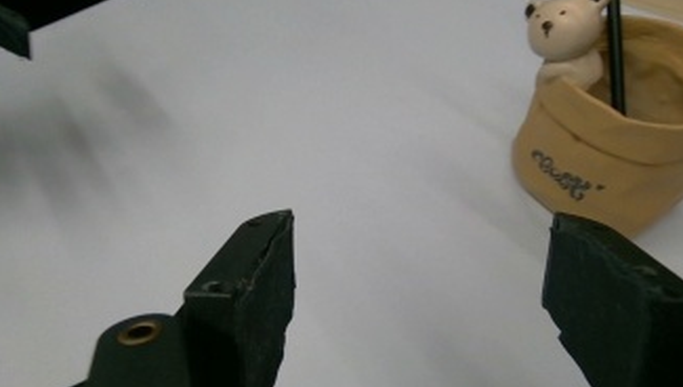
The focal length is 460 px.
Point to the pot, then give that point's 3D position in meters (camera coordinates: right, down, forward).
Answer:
(629, 131), at (0.106, -0.023, 0.161)

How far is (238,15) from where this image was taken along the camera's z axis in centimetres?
43.4

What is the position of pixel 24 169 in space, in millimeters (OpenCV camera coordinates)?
(-229, -17, 348)

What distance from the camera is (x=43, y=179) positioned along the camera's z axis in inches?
13.18

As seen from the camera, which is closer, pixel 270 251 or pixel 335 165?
pixel 270 251

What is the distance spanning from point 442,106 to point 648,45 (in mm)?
124

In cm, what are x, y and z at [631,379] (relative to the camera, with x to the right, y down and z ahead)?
(4.5, 2.9, 6.7)

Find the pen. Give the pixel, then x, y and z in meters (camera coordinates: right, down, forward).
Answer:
(612, 28), at (0.114, -0.069, 0.185)

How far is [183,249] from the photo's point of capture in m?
0.267

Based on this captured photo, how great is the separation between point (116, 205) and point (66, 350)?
3.76 inches

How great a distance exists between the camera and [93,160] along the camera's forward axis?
1.107 feet

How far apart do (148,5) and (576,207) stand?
0.461 meters

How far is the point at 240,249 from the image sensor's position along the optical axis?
0.083 meters

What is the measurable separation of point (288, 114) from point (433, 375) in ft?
0.669

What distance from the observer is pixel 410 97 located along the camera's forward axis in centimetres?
30.9

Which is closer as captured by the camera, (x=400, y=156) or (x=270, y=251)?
(x=270, y=251)

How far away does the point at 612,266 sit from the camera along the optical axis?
7.3 centimetres

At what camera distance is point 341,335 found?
21.2 centimetres

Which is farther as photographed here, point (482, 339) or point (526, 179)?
point (526, 179)
